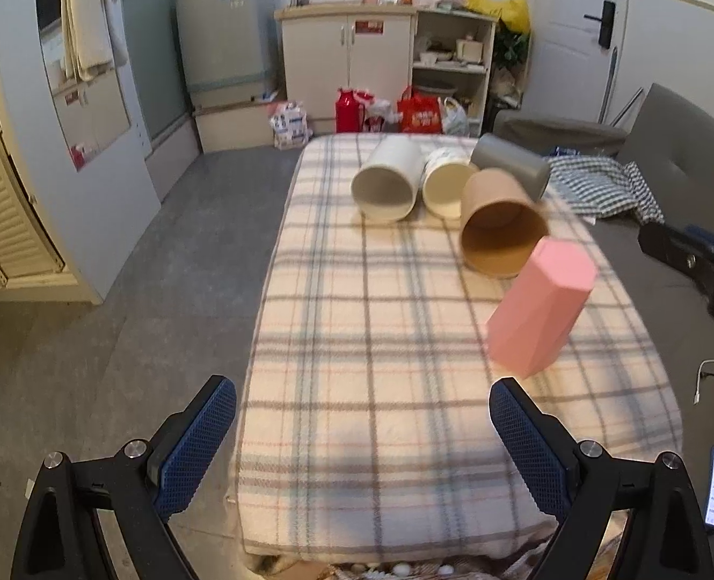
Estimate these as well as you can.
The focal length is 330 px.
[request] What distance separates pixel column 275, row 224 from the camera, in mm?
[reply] 1213 mm
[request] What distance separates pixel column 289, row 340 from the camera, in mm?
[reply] 260 mm
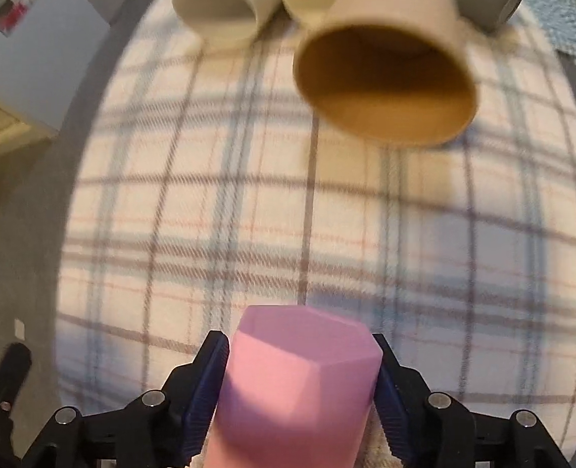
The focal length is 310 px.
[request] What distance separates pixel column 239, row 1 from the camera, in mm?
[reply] 184 mm
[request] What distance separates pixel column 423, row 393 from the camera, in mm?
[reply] 74 mm
